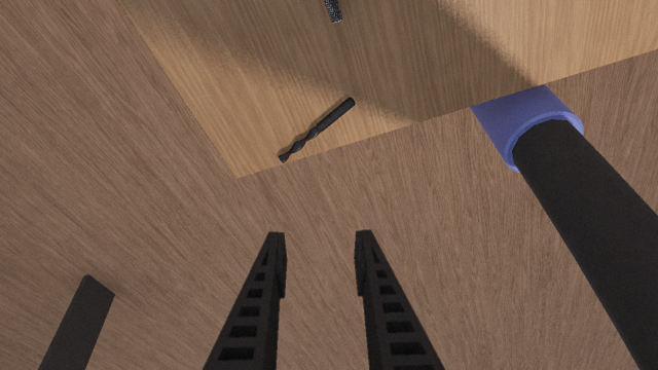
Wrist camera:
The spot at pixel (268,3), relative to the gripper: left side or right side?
left

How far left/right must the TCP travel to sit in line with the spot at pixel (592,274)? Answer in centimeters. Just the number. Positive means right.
+22.3

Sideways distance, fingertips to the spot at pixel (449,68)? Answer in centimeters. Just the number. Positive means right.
+13.8

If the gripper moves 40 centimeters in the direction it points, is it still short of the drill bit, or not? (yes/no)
no

